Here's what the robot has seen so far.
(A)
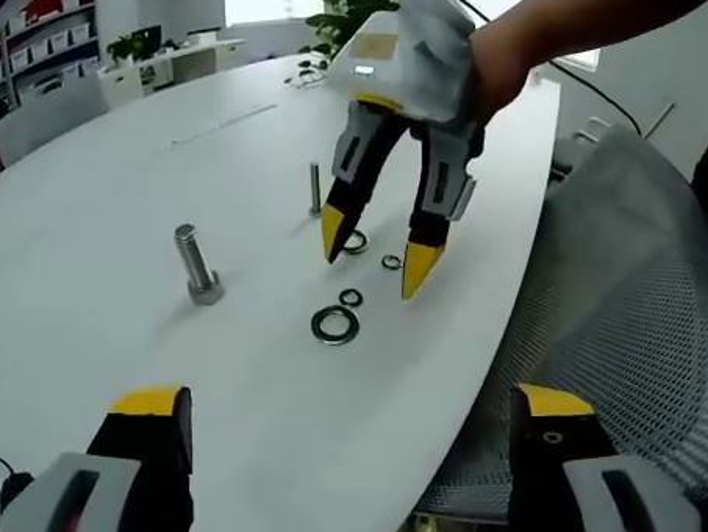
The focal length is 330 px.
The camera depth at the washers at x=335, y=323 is 25.1 centimeters.
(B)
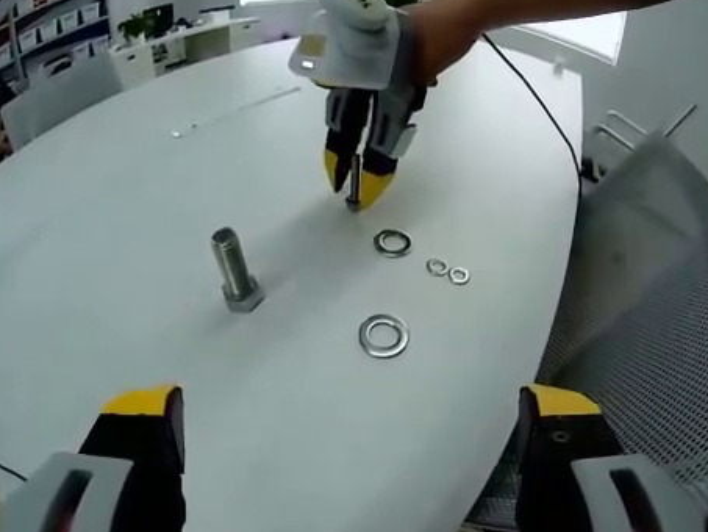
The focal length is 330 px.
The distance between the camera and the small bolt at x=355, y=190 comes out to 32.4 centimeters.
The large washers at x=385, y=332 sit 24.1 centimeters from the camera.
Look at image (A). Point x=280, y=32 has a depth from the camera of 298.2 centimeters.
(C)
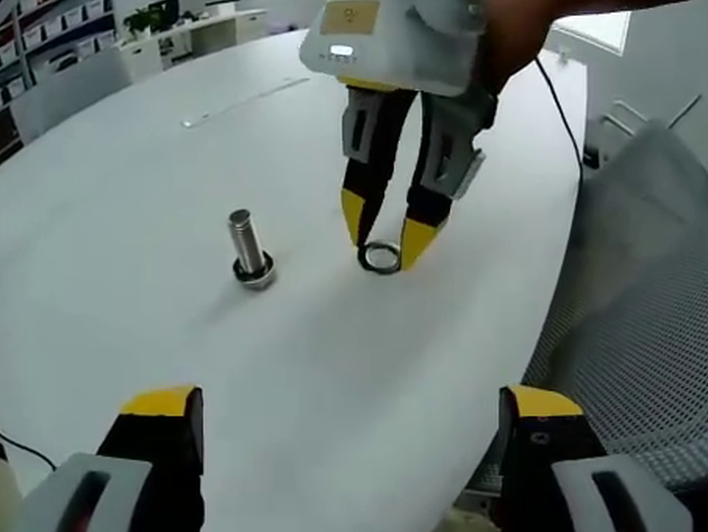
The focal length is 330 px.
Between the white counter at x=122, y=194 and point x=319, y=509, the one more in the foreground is point x=319, y=509.
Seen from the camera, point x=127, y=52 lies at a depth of 143.4 centimeters.
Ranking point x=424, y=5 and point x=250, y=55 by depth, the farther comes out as point x=250, y=55.
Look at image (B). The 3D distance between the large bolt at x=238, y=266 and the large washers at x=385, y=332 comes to 11.6 centimeters.
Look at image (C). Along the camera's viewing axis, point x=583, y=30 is 149.9 centimeters out.
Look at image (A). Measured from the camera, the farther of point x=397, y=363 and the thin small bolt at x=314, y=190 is the thin small bolt at x=314, y=190.
